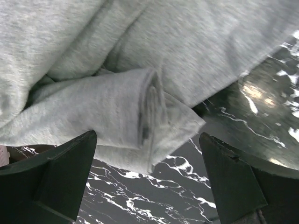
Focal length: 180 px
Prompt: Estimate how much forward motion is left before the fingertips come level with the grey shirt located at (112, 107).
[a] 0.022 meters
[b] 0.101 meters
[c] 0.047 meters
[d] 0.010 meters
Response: [d]

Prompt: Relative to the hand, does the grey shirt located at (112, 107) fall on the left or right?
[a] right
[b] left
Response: [b]

